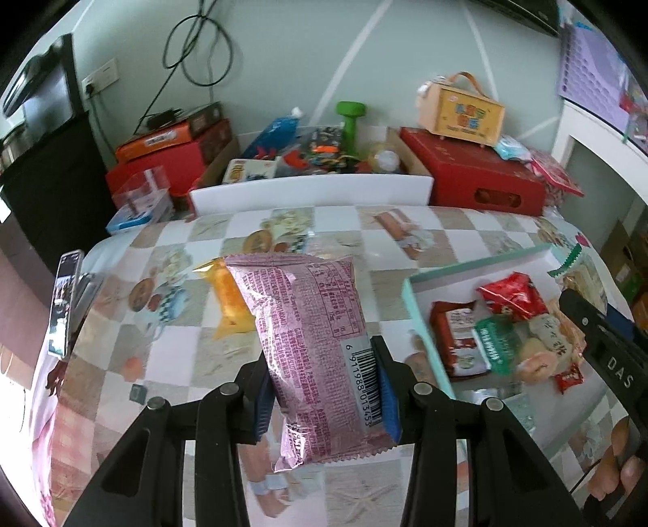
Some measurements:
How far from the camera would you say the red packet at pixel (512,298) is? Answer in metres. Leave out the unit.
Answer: 0.194
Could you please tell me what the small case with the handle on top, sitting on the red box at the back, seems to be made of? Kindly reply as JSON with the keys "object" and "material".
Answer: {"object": "small case with a handle", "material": "wood"}
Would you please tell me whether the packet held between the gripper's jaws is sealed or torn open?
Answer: It looks sealed
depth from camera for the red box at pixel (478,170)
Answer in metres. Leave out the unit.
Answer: 0.390
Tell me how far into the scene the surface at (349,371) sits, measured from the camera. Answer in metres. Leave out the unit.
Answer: 0.086
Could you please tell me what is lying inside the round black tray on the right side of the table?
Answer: The tray is actually rectangular and white with a pale green rim, and it holds several small snack packets.
